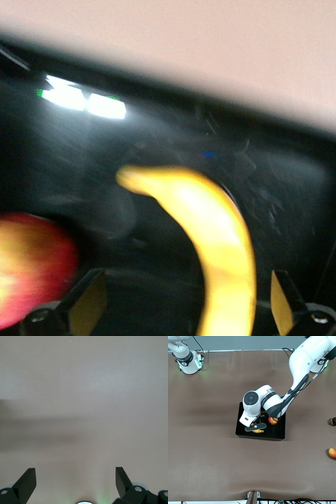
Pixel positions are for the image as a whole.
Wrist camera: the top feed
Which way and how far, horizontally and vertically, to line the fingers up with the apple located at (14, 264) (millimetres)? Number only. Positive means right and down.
-109, -8

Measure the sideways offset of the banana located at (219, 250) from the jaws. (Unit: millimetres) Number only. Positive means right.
+19

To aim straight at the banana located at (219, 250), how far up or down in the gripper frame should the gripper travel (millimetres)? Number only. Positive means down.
-10

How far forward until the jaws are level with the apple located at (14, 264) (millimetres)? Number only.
10

